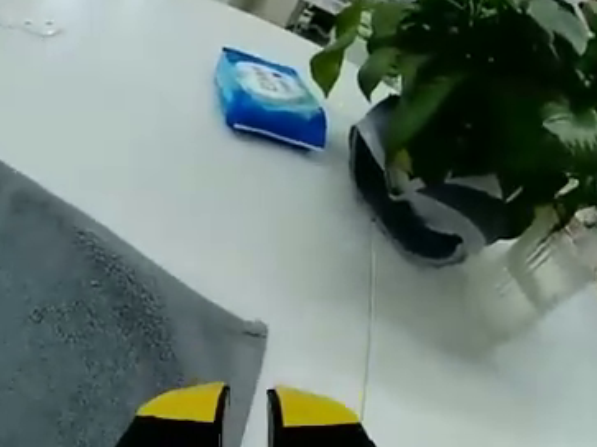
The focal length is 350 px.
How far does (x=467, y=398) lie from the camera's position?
0.764ft

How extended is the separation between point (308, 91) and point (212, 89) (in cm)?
11.4

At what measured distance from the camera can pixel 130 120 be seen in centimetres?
26.5

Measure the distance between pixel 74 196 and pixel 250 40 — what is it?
0.53m

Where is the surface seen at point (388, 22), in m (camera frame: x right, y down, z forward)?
(0.101, -0.204, 0.307)

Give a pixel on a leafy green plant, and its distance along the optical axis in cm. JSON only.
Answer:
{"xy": [490, 66], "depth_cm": 20.8}

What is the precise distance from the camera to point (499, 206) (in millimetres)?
255

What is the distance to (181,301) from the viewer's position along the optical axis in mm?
178

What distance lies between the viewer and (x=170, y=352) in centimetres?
15.6

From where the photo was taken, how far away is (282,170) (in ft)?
1.04

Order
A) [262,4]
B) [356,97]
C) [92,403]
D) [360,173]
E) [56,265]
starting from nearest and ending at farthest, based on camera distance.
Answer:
[92,403] → [56,265] → [360,173] → [356,97] → [262,4]

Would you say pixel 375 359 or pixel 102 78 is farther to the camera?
pixel 102 78

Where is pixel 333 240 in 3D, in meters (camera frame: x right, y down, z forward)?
(0.028, 0.014, 0.280)

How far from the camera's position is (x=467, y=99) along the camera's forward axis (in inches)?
8.37

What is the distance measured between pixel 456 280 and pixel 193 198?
0.898 feet

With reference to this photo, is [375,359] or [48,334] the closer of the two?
[48,334]

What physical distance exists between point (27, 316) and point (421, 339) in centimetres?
26.5

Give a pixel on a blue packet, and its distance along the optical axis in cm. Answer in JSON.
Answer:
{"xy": [270, 96], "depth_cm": 34.0}

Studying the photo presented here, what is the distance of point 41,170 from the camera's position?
18.6cm

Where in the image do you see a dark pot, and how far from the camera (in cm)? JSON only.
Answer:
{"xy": [425, 214], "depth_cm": 28.6}
